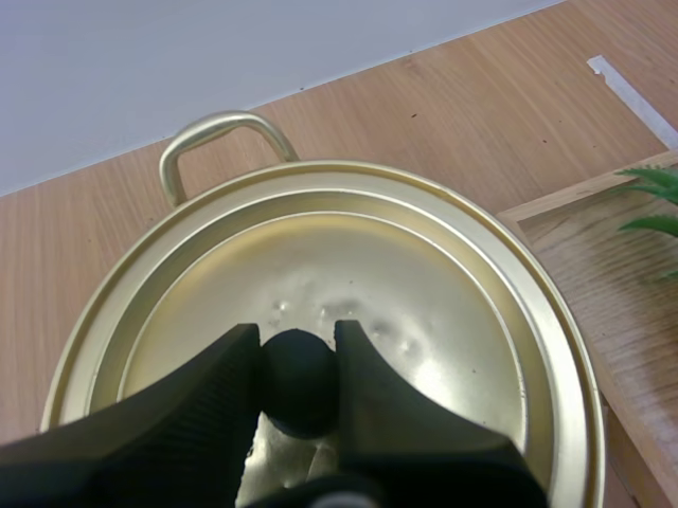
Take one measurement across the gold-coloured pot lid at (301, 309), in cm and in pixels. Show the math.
True span ≈ 16.3 cm
Endpoints: (106, 280), (585, 353)
Apparent span = sqrt((585 - 106)^2 + (353 - 280)^2) = 485 px
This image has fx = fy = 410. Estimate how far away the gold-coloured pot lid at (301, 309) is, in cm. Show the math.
Depth = focal length * true span / apparent span = 410 * 16.3 / 485 = 13.8 cm
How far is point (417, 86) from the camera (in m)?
0.281
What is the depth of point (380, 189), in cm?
15.3
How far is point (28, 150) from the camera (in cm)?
25.0
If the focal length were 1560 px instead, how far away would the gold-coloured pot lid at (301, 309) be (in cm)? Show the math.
Depth = focal length * true span / apparent span = 1560 * 16.3 / 485 = 52.4 cm
